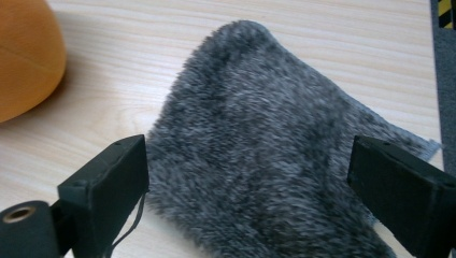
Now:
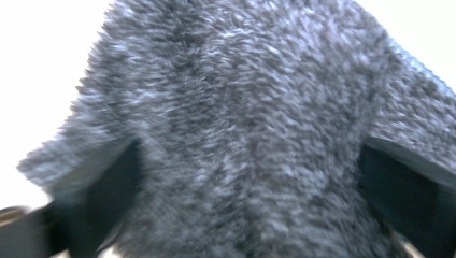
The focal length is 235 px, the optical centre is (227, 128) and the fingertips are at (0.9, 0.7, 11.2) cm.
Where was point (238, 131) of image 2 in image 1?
[249, 149]
